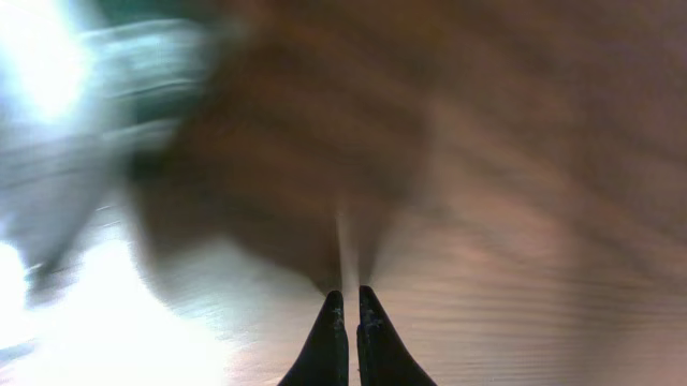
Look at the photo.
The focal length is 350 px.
> How far into the scene is the surface at [479, 28], counting from the camera? Report lengths in inches. Number only.
3.3
> Is the separation between the surface at [49, 108] and the camera under 1 inch?
No
> Any idea how far the surface at [559, 179] is from the surface at [479, 28]? Report lengths in inches. Number only.
2.4
> The surface at [240, 50] vs the surface at [664, 237], which is nearer the lens?
surface at [240, 50]
> In terms of distance from the camera, does the surface at [559, 179] exceed the surface at [234, 63]?
Yes
> What is the depth value of the surface at [477, 299]? Report lengths in inches. Number only.
5.0
